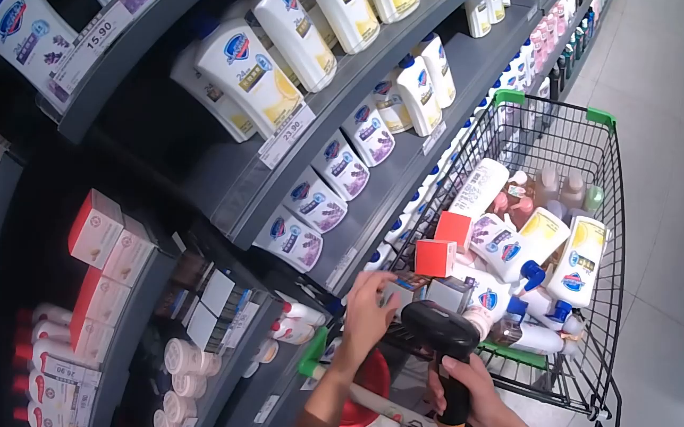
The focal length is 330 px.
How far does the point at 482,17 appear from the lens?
0.84 m

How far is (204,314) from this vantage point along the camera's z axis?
0.53 metres

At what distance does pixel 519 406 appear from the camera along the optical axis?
39.12 inches

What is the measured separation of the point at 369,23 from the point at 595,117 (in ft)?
2.06

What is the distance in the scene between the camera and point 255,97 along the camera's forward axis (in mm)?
450

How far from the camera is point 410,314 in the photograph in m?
0.38

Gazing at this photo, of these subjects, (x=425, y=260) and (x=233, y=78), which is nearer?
(x=233, y=78)

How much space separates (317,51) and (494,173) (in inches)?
19.75

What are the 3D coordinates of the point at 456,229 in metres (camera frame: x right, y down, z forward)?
(0.240, 0.032, 0.659)

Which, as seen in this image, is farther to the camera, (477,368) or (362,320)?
(362,320)

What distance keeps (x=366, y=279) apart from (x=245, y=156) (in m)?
0.29

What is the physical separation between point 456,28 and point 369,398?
3.507 ft

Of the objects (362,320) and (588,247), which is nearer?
(362,320)

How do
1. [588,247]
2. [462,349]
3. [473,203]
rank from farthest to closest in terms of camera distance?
[473,203], [588,247], [462,349]

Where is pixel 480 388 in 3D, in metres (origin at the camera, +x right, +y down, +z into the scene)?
(0.144, 0.188, 0.291)

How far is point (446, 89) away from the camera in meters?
0.77

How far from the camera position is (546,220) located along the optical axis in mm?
605

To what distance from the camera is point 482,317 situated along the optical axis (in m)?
0.57

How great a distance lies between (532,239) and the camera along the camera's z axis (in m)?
0.59

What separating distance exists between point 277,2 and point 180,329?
577mm

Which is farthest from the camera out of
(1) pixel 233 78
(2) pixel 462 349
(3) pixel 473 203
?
(3) pixel 473 203

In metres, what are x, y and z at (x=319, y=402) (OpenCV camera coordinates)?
(-0.041, 0.253, 0.390)

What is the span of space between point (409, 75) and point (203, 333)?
2.130 ft
